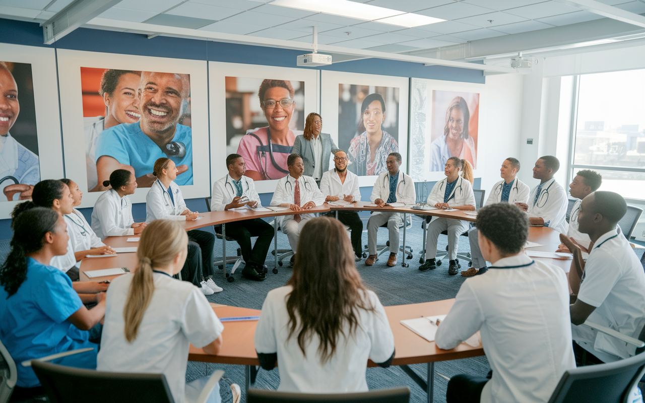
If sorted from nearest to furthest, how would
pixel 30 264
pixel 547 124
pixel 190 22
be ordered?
pixel 30 264, pixel 190 22, pixel 547 124

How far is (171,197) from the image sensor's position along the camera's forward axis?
472 centimetres

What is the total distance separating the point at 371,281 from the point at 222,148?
322 cm

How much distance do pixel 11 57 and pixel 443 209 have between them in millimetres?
5408

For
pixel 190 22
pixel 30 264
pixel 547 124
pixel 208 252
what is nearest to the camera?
pixel 30 264

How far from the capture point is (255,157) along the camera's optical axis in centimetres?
696

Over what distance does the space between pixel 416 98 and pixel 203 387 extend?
763 centimetres

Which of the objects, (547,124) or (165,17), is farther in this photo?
(547,124)

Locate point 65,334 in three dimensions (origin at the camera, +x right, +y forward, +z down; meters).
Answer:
(-1.14, 1.95, 0.59)

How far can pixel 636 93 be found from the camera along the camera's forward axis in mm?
7508

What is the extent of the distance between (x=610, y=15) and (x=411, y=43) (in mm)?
3144

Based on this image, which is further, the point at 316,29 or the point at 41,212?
the point at 316,29

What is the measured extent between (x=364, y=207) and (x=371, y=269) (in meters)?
0.78

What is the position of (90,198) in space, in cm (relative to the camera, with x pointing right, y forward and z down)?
(-308, 579, -4)

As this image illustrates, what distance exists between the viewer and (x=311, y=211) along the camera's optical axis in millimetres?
5238

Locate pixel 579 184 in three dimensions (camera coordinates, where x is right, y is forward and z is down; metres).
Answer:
(2.36, 4.01, -0.16)

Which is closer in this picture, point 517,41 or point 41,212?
point 41,212

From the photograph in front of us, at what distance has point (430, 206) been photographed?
560 cm

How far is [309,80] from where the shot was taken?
730cm

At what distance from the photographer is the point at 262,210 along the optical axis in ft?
16.8

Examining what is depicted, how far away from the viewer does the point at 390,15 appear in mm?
5355

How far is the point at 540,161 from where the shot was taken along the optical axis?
16.0 ft

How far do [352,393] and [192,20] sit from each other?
18.1 feet
